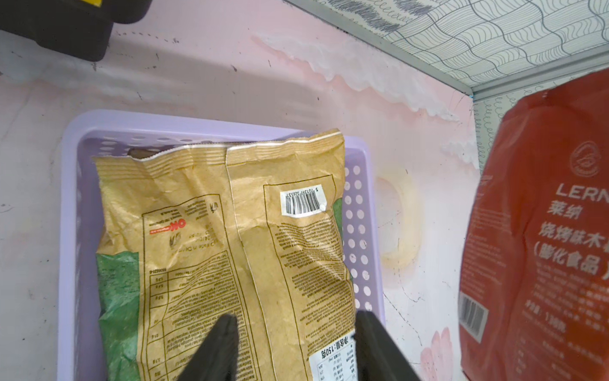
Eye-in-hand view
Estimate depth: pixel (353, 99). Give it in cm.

42.2 centimetres

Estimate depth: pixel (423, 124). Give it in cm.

54.7 centimetres

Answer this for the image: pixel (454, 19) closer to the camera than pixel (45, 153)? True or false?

False

